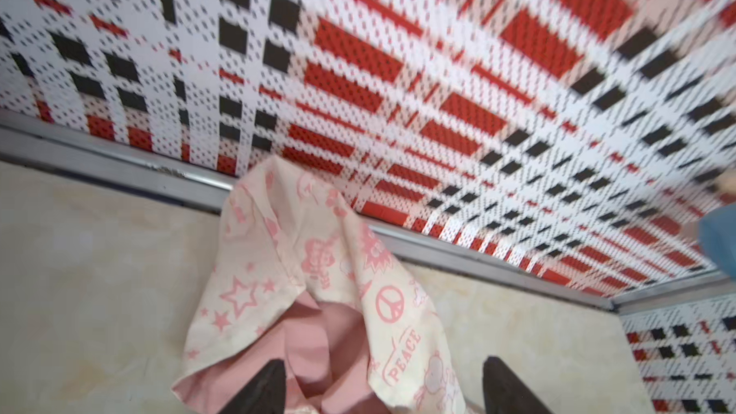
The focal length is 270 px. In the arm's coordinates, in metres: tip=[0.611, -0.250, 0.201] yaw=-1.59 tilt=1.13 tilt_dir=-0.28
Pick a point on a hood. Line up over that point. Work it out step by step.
Hood: at (326, 246)
Where the gripper would land: (278, 399)
Offset right in the image ≈ 0.011 m
Offset up in the image ≈ 0.113 m
Image right, in the arm's axes = (cos(yaw), sin(yaw)) = (cos(-1.59), sin(-1.59)) = (-0.019, -1.000)
Image up, in the arm's axes = (-sin(yaw), cos(yaw)) = (1.000, -0.019)
Move = offset right · image right + offset up · image up = 0.011 · (-0.019, -1.000) + 0.113 · (1.000, -0.019) = (0.113, -0.013) m
Target = tip + move = (0.611, -0.250) + (0.113, -0.013) = (0.724, -0.263) m
Length of the move = √(0.113² + (-0.013)²) = 0.114 m
Already lined up (within 0.02 m)? 0.114 ≥ 0.02, so no
